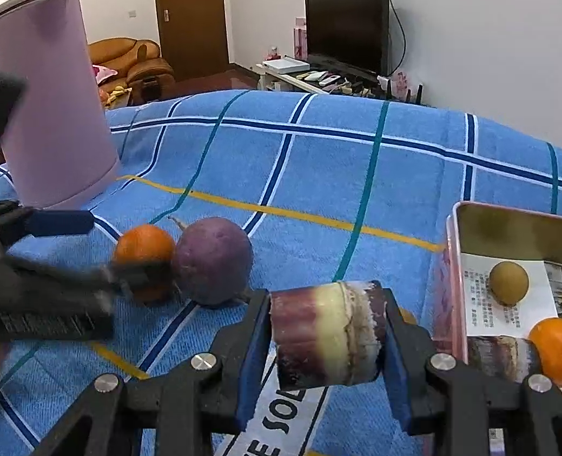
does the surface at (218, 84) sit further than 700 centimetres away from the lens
no

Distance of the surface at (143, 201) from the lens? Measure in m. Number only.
0.288

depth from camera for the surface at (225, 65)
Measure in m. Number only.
4.112

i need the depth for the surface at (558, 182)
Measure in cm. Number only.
19.5

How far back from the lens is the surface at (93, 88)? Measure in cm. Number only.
29.5

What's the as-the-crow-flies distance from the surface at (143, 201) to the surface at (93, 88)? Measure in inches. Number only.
5.8

